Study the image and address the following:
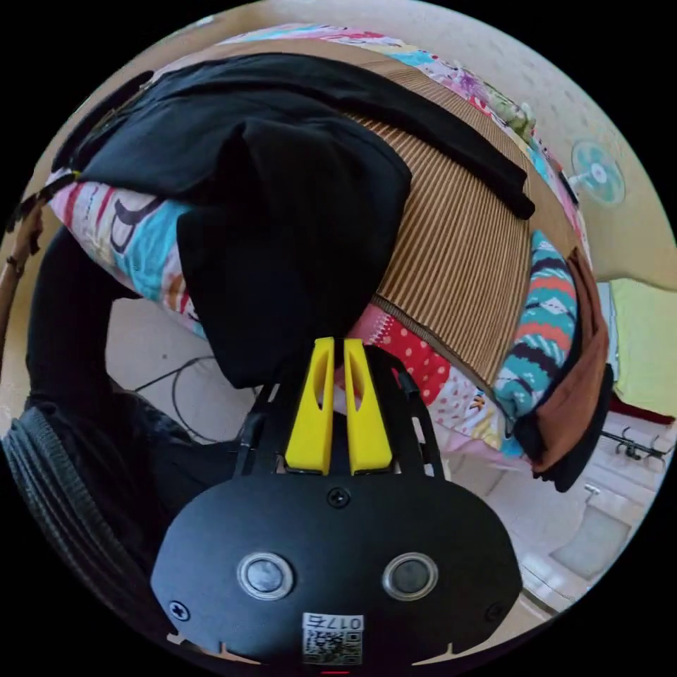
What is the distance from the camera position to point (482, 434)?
28.5 cm

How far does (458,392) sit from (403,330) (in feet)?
0.459

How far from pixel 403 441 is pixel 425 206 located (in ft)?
0.946

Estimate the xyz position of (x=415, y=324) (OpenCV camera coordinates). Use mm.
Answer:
(93, -26, 228)

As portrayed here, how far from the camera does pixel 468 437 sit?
286 millimetres

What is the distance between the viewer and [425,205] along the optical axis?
0.713 ft

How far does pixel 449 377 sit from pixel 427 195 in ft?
0.854

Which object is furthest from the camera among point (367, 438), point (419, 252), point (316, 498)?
point (419, 252)

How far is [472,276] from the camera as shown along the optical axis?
0.246 meters

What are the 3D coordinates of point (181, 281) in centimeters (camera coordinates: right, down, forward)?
(-18.8, -7.7, 18.6)

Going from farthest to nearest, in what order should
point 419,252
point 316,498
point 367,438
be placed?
1. point 419,252
2. point 367,438
3. point 316,498

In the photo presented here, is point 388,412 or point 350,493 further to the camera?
point 388,412

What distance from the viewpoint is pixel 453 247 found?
0.768 ft

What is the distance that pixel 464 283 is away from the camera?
243 millimetres

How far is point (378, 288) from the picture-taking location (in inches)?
8.25

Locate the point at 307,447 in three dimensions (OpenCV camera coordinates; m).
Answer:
(-0.011, 0.035, 0.063)

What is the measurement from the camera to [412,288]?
0.222m

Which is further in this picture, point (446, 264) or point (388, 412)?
point (446, 264)

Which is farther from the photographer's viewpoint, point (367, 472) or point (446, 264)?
point (446, 264)

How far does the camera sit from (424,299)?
227mm

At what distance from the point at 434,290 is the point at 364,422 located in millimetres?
218

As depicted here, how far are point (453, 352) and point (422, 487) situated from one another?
0.244m

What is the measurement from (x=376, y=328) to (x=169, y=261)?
0.256m
